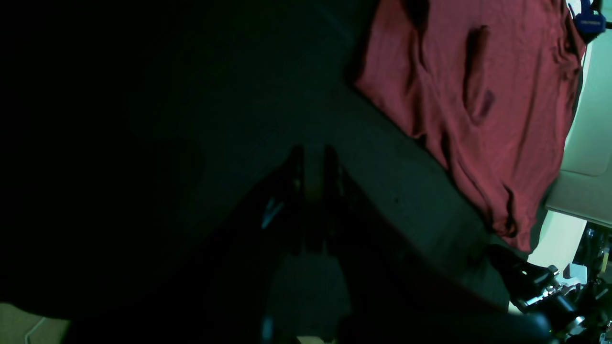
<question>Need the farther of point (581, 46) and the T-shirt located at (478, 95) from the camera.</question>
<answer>point (581, 46)</answer>
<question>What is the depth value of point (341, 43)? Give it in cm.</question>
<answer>20.1 cm</answer>
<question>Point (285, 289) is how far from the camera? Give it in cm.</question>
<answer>22.5 cm</answer>
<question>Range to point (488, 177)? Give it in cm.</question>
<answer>40.6 cm</answer>
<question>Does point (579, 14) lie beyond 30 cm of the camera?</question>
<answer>yes</answer>
